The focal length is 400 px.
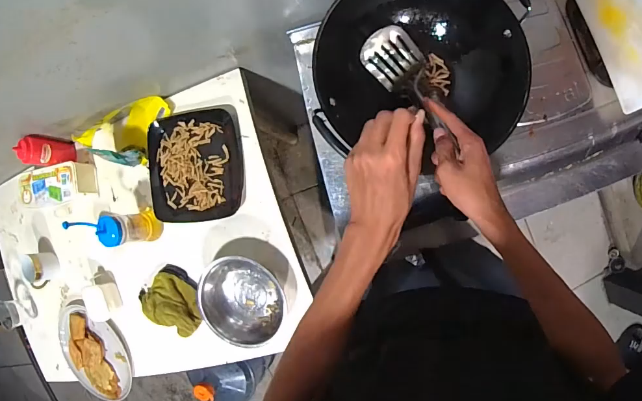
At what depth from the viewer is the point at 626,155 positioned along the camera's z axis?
63.9cm

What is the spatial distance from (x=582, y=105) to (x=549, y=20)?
0.560 feet

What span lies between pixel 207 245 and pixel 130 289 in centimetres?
25.3

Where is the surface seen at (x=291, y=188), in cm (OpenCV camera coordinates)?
(-11.5, -4.5, 158.1)

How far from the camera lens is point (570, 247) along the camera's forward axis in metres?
1.380

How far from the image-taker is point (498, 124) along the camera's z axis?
509 mm

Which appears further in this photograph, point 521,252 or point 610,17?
point 610,17

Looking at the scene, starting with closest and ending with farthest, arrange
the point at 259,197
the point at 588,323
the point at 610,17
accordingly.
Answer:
the point at 588,323 < the point at 610,17 < the point at 259,197

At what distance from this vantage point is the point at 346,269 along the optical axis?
16.38 inches

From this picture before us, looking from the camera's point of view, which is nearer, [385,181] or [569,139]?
[385,181]

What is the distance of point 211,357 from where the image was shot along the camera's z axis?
84.0cm

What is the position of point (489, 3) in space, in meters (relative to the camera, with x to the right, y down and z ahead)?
(0.244, -0.293, 0.504)

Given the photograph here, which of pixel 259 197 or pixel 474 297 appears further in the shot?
pixel 259 197

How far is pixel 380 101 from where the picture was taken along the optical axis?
0.582 metres

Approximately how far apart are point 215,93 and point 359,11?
0.414 m

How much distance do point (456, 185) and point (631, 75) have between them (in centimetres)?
44.7

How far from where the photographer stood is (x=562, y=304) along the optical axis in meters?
0.349

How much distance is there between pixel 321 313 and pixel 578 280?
4.654 feet

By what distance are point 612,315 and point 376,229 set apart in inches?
63.89

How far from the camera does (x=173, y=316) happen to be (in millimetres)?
818

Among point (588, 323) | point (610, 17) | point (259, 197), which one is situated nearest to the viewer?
point (588, 323)

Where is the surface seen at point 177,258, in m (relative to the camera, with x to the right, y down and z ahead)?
(-0.328, 0.138, 0.859)

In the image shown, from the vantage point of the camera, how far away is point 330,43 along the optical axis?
1.741 ft
